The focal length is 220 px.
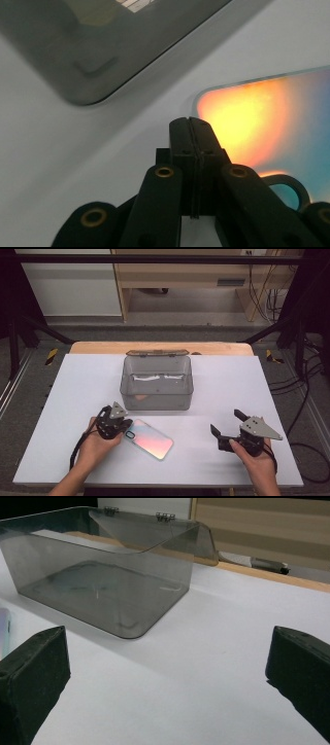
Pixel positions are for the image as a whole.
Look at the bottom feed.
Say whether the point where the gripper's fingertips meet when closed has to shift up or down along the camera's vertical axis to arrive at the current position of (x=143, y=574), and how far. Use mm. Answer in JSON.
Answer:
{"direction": "up", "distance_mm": 50}

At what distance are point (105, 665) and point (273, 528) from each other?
52.17 inches

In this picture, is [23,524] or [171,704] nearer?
[171,704]

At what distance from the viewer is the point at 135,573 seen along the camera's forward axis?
204 mm

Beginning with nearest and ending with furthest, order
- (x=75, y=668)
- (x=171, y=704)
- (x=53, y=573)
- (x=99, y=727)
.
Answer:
(x=99, y=727)
(x=171, y=704)
(x=75, y=668)
(x=53, y=573)

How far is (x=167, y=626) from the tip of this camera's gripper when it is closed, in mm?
159

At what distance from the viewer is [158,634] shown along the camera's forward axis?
258 millimetres

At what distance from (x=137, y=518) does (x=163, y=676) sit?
25.9cm

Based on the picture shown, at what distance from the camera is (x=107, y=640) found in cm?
24.4

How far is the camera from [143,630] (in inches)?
9.81

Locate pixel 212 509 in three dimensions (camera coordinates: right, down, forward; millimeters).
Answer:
(277, -655, 1331)

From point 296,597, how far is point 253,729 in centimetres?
25.0

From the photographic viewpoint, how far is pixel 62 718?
16.5 cm

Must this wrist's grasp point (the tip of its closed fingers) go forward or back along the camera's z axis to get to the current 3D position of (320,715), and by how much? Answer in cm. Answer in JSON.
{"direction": "back", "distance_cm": 3.6}

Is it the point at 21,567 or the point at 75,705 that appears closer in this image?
the point at 75,705

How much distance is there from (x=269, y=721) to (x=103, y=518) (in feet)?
1.224

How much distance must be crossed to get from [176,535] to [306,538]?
1.232 m

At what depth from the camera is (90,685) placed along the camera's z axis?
7.59 inches

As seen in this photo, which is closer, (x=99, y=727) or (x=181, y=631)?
(x=99, y=727)

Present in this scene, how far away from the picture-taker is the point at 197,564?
44.1 cm

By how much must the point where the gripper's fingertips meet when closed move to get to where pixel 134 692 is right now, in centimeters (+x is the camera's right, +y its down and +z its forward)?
(-2.6, 5.5, 7.8)

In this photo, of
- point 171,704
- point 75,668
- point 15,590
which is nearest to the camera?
point 171,704

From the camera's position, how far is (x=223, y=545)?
4.673 ft

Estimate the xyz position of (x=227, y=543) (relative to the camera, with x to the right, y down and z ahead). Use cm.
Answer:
(37.8, -47.8, 140.5)

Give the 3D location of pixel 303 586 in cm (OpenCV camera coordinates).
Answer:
(25.4, -6.6, 43.2)

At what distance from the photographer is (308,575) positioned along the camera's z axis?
1.879m

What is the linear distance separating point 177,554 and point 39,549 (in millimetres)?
155
